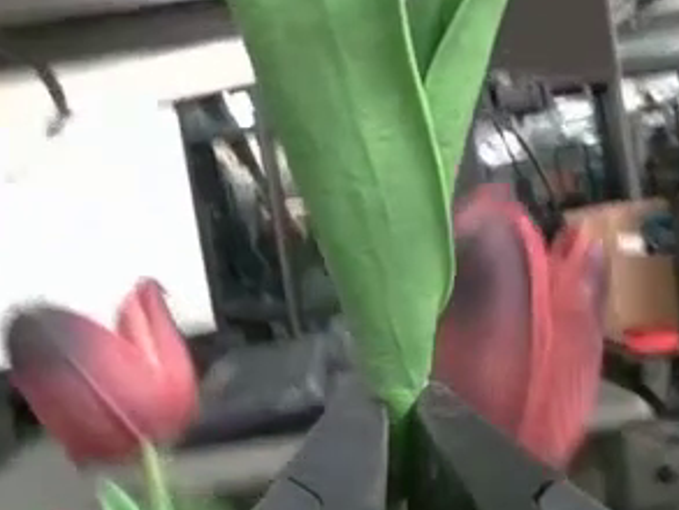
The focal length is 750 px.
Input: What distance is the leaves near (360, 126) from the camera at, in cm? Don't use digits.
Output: ten centimetres
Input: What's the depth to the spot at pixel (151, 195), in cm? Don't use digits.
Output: three hundred four centimetres
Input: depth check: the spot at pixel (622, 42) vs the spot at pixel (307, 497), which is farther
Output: the spot at pixel (622, 42)
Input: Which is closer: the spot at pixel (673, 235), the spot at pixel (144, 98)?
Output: the spot at pixel (673, 235)
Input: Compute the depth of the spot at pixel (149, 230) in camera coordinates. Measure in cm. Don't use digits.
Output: three hundred five centimetres
